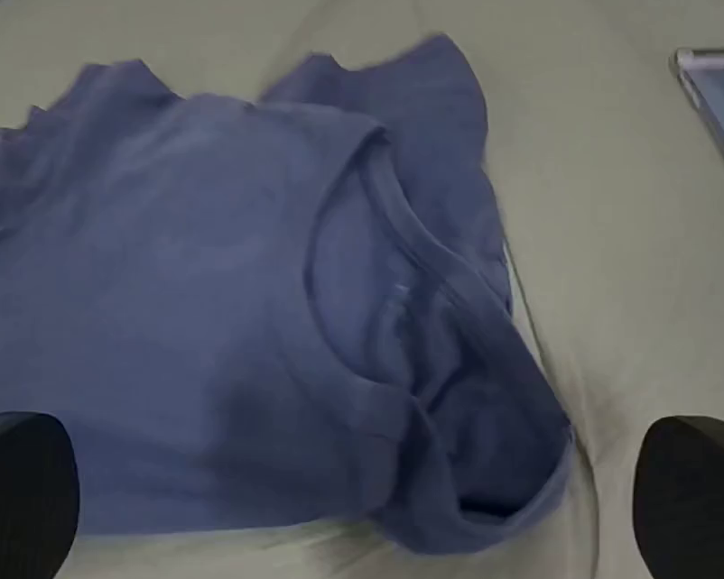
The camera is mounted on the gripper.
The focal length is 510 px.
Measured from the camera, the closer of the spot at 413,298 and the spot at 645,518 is the spot at 645,518.
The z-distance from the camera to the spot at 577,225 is 25 centimetres.
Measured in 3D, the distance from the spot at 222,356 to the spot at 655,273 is 21 centimetres.
